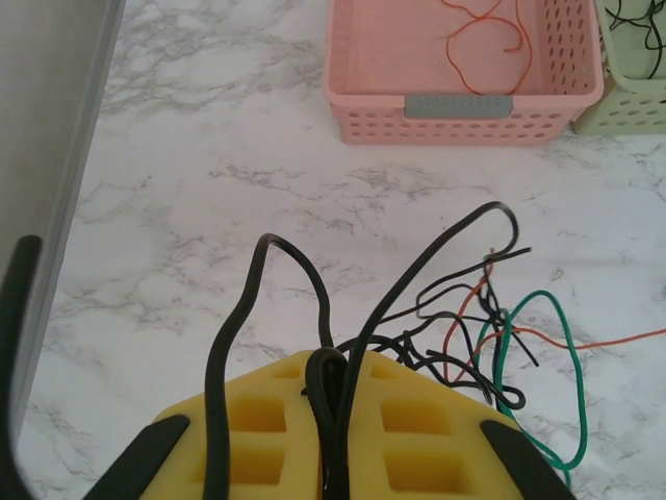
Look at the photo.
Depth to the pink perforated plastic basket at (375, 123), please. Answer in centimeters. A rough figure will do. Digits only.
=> 35
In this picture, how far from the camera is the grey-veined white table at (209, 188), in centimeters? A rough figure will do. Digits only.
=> 40
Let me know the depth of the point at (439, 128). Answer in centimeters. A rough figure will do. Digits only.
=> 35
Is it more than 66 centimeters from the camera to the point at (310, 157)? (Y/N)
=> N
